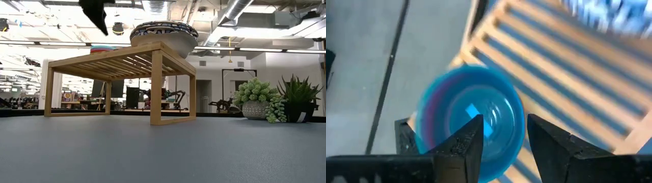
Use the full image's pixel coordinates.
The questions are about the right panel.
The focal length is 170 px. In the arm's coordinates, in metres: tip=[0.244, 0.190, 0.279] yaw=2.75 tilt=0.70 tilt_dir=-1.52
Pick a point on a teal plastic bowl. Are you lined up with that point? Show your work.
Teal plastic bowl: pixel (460, 113)
Going straight down, the gripper lands at: (521, 127)
Gap right in the picture ≈ -0.077 m
Gap up in the picture ≈ 0.020 m
Picture right, in the arm's axes = (cos(yaw), sin(yaw)) = (cos(2.75), sin(2.75)) = (-0.924, 0.382)
Picture up, in the arm's axes = (-sin(yaw), cos(yaw)) = (-0.382, -0.924)
Move = gap right × picture right + gap up × picture up = -0.077 × (-0.924, 0.382) + 0.020 × (-0.382, -0.924) = (0.064, -0.048) m
Goal = tip + move = (0.244, 0.190) + (0.064, -0.048) = (0.308, 0.142) m
Length of the move = √(0.064² + (-0.048)²) = 0.080 m
Lined up (within 0.02 m)? 0.080 ≥ 0.02, so no
